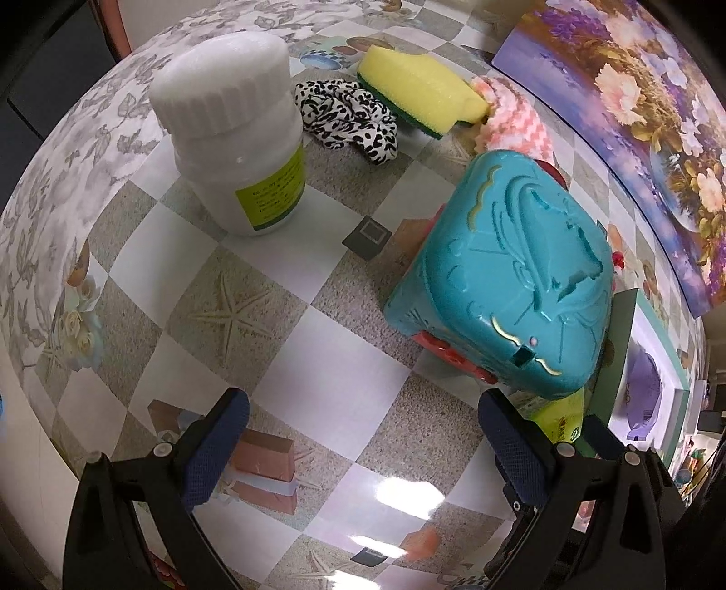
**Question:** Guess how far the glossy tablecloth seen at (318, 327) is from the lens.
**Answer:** Somewhere near 0.147 meters.

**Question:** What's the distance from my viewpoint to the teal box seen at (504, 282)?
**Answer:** Maybe 0.071 meters.

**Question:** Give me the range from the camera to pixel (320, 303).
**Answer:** Pixel (320, 303) sits about 0.149 meters away.

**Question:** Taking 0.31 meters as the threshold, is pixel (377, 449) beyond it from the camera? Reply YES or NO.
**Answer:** NO.

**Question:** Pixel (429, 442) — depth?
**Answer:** Looks like 0.146 meters.

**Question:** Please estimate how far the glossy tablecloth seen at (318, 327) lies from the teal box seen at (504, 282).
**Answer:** Somewhere around 0.101 meters.

